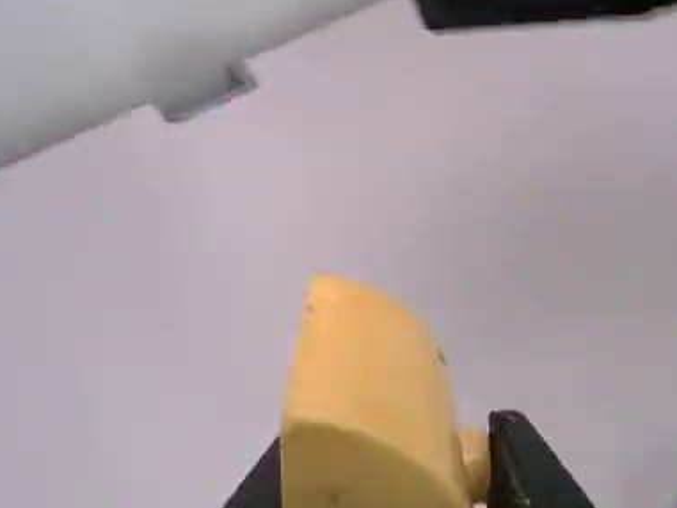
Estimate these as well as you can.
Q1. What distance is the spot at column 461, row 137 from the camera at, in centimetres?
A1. Approx. 41.9 cm

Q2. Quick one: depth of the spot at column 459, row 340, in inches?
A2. Approx. 13.1 in

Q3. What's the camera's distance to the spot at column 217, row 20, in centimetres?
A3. Approx. 47.9 cm

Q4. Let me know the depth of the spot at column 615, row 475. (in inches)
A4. Approx. 11.3 in

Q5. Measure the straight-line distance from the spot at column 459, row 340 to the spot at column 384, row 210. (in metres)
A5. Approx. 0.092 m

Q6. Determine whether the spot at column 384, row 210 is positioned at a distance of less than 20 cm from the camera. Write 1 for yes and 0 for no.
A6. 0

